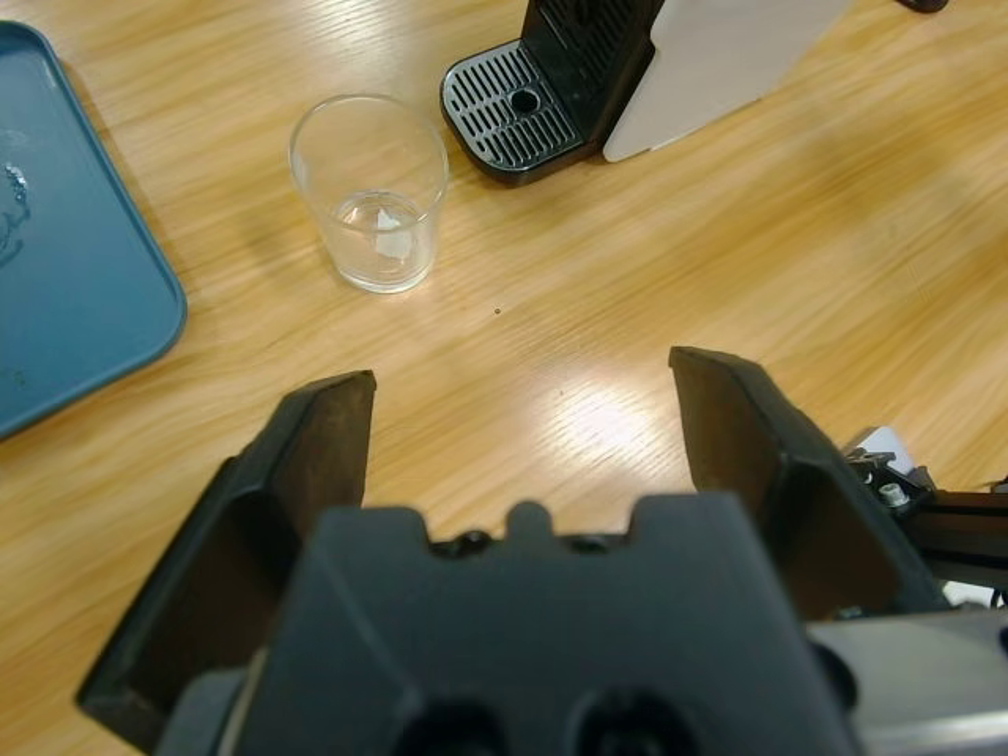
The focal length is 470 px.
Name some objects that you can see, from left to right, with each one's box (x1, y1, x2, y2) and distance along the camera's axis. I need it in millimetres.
1. blue tray: [0, 22, 186, 438], 257 mm
2. clear drinking glass: [290, 94, 449, 293], 295 mm
3. black white coffee machine: [441, 0, 847, 184], 263 mm

